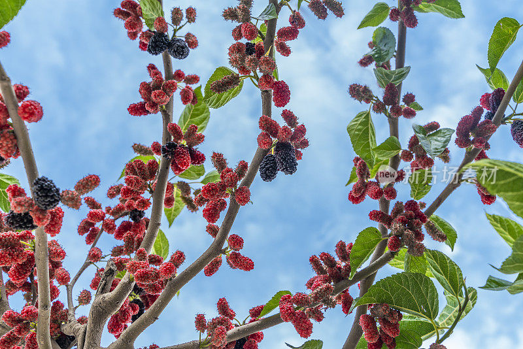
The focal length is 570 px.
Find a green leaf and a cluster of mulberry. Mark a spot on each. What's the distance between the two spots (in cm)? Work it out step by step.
Green leaf: pixel (404, 294), depth ≈ 41.6 cm
Cluster of mulberry: pixel (163, 91), depth ≈ 44.1 cm
Gap in the image plane ≈ 23.4 cm
Depth gap = 44.1 - 41.6 = 2.5 cm
Straight-line distance = √(gap in the image plane² + depth gap²) = √(23.4² + 2.5²) = 23.5 cm
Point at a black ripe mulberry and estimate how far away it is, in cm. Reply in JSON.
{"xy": [286, 157], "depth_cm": 41.5}
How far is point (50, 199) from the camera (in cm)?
32.8
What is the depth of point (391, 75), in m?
0.451
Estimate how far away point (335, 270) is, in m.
0.429
